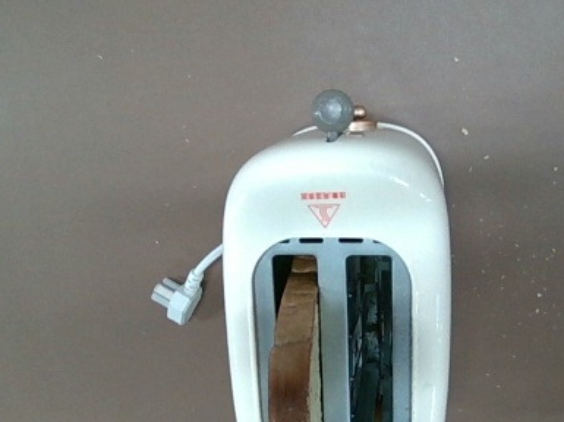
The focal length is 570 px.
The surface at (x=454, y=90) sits 429 millimeters from the camera.
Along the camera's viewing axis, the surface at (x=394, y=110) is 441 millimeters out.
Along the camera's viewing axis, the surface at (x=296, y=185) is 303 millimeters out.
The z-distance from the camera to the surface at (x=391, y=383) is 317 millimeters.
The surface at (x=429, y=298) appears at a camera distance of 302 millimeters.
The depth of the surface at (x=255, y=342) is 326 millimeters.
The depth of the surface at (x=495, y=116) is 426 millimeters.
